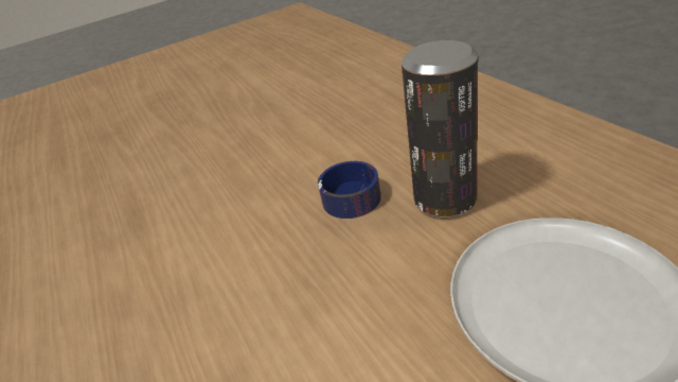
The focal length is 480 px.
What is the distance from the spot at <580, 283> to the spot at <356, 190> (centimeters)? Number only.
20.1
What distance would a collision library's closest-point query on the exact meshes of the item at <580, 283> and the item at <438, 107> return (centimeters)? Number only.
3.8
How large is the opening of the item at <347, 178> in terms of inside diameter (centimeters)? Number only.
4.8
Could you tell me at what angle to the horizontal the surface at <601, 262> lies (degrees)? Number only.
0
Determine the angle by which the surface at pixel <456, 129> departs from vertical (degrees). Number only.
0
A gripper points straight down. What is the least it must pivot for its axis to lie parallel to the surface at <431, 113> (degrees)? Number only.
0
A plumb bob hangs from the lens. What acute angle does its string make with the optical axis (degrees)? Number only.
54
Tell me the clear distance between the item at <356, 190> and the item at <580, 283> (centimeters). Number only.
10.0
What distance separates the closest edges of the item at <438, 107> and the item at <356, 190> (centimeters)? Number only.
3.0
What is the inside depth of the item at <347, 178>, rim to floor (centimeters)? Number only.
2.1
